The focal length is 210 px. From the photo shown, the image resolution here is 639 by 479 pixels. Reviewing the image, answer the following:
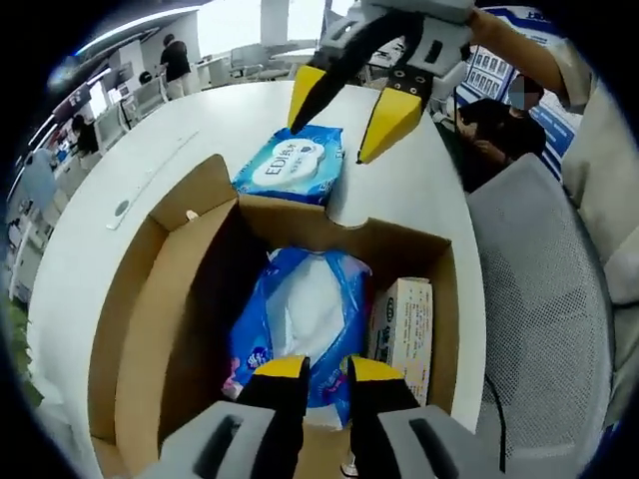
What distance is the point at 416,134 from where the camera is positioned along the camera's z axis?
38.1 centimetres

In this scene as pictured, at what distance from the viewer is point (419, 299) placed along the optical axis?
133 millimetres

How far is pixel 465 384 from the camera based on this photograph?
158 millimetres

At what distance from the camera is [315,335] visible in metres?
0.13

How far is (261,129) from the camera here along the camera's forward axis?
34.3 cm

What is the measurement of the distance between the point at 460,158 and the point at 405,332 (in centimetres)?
103.7

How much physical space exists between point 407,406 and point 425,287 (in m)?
0.09

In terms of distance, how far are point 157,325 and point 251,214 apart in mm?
104

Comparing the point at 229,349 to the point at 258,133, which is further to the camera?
the point at 258,133

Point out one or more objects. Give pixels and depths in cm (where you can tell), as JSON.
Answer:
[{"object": "open shoe box", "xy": [165, 329], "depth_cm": 9.3}, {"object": "white table", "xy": [130, 160]}]

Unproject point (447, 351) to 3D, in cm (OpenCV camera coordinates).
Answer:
(7.1, 5.4, 10.3)

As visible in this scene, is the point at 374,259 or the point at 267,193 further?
the point at 267,193

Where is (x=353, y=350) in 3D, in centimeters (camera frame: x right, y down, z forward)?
(1.5, 5.7, 12.5)

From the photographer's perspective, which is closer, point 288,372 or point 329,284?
point 288,372

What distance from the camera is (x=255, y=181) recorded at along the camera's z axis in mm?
214

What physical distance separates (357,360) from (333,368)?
1.15 inches

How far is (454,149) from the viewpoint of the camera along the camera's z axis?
799mm

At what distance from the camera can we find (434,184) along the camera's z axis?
0.29 metres
